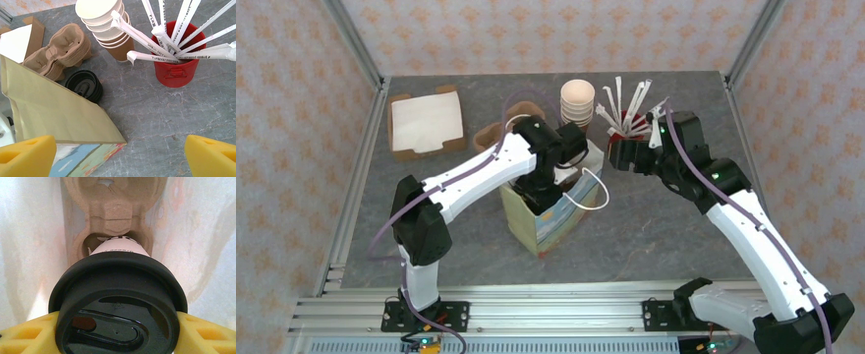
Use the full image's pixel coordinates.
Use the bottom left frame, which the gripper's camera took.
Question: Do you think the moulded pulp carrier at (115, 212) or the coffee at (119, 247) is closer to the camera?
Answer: The coffee

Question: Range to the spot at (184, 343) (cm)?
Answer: 7.4 centimetres

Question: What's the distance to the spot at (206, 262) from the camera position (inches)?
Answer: 9.3 inches

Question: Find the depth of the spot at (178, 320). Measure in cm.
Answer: 7.4 centimetres

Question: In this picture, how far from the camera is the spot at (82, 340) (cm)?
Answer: 8.4 centimetres

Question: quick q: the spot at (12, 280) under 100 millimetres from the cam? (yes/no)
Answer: No

